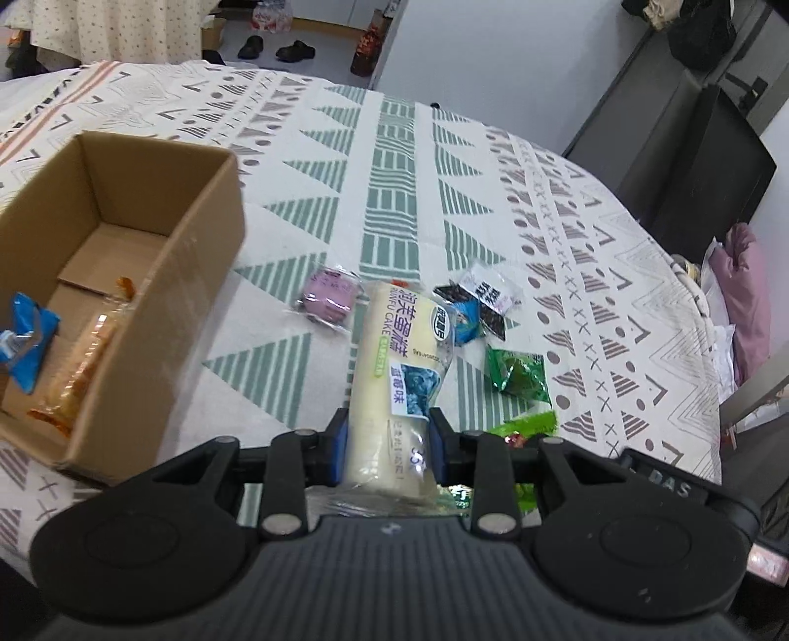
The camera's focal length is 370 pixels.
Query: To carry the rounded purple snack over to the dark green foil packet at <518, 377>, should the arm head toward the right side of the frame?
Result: Yes.
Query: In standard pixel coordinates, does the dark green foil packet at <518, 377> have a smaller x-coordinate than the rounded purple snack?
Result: No.
